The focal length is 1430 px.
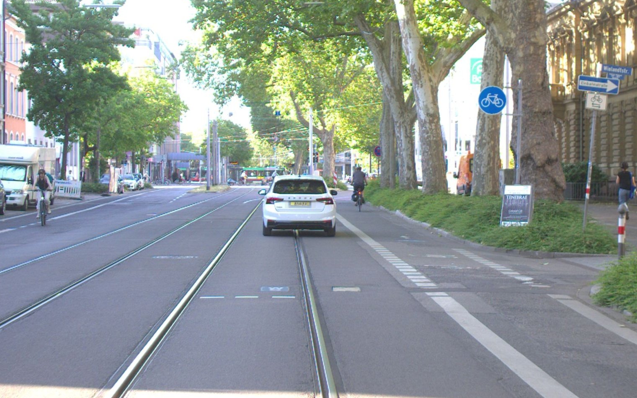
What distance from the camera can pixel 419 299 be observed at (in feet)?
55.0

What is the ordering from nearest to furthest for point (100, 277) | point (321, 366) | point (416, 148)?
point (321, 366)
point (100, 277)
point (416, 148)

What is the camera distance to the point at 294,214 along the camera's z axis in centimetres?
3251

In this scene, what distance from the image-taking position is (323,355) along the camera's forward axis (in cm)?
1175

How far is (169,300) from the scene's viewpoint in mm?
16450

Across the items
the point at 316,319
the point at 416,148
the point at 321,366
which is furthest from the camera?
the point at 416,148

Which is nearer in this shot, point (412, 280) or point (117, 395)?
point (117, 395)

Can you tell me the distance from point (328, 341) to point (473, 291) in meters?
5.43

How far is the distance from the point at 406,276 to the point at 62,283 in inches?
194

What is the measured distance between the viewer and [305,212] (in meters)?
32.5

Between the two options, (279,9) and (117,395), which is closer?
(117,395)

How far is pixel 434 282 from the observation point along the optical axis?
19.5 meters

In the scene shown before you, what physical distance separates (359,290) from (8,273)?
574cm

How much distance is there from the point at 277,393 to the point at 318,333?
3.51m

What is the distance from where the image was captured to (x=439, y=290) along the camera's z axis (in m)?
18.2

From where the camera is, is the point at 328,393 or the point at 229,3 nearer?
the point at 328,393

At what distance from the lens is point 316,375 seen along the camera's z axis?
1072 centimetres

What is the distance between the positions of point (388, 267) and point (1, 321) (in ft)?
30.2

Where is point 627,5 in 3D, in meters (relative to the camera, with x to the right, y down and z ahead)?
(14.36, -8.93, 66.90)

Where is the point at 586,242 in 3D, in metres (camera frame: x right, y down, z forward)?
(5.11, 0.82, 27.45)

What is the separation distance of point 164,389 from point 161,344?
271 centimetres

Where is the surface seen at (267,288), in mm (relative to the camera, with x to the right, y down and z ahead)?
(-641, 1126, 18184)

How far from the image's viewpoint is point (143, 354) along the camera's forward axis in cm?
1183
